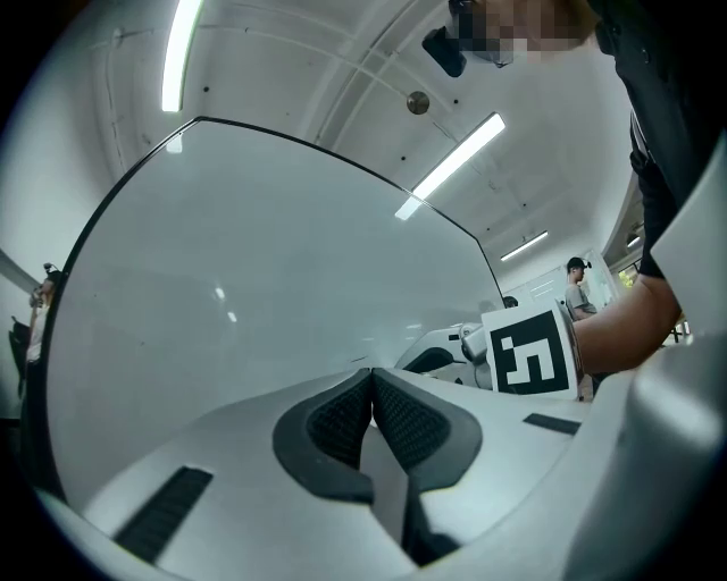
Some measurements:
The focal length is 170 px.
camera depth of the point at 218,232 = 17.7 centimeters
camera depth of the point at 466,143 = 116.0 centimeters
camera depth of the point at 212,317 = 14.1 centimeters
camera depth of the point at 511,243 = 382.1 centimeters
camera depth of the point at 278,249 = 21.4 centimeters
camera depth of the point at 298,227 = 24.6 centimeters
